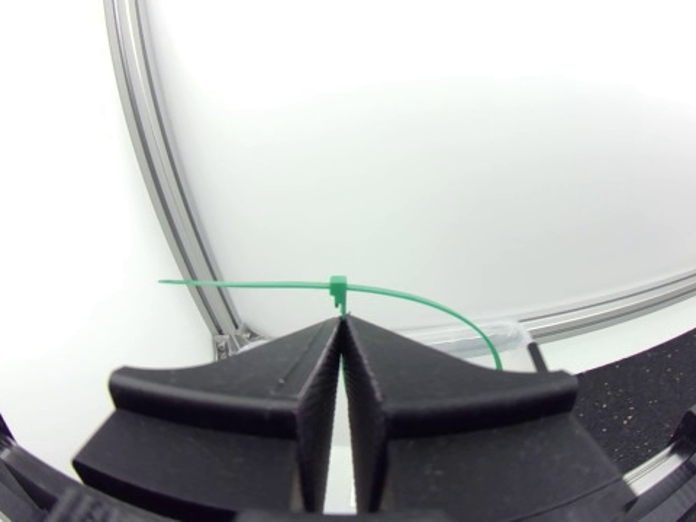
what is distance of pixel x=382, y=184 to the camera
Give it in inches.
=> 15 in.
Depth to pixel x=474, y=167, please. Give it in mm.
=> 360 mm.
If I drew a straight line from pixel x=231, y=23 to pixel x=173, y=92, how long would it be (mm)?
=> 115 mm.
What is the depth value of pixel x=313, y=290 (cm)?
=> 48 cm.
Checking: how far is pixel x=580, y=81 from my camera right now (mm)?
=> 283 mm.
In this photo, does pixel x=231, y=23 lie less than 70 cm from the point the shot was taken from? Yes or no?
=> Yes.
